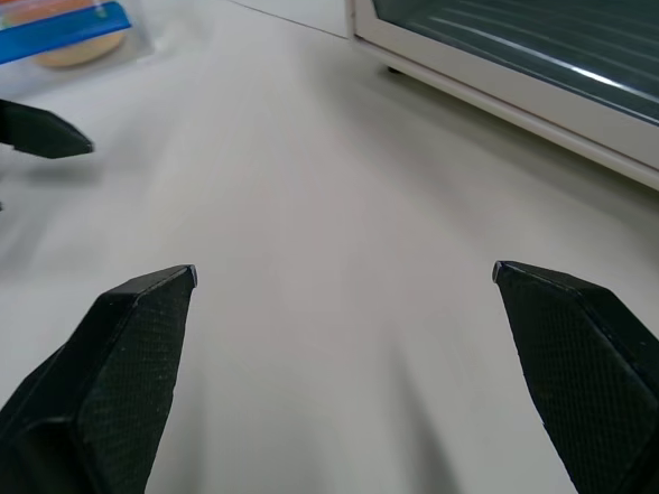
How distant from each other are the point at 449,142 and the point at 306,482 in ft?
0.631

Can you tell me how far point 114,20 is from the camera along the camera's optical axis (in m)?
0.364

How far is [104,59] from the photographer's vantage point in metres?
0.409

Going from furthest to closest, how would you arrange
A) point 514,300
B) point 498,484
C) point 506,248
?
point 506,248
point 498,484
point 514,300

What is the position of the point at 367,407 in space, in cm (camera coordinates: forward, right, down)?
(15.6, 1.3, 5.6)

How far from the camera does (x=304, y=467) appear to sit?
0.144m

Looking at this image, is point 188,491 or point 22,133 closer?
point 188,491

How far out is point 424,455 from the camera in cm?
14.2

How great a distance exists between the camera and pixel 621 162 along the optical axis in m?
0.199

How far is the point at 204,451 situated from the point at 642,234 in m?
0.195

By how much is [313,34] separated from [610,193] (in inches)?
11.11

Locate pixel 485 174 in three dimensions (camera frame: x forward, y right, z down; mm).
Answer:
(231, 81, -38)

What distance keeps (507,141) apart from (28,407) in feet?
0.812

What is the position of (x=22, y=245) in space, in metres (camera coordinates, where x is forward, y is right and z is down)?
(0.240, -0.168, -0.001)

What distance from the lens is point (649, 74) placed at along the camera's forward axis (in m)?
0.223

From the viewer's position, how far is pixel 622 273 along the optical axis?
0.177 m

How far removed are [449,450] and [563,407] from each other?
75mm

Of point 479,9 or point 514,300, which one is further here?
point 479,9

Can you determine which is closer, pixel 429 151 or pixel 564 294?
pixel 564 294

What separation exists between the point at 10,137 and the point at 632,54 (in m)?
0.349

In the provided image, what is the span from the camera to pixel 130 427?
0.068 m

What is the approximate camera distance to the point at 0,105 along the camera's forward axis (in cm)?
24.4

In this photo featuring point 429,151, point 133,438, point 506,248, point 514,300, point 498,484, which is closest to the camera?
point 133,438
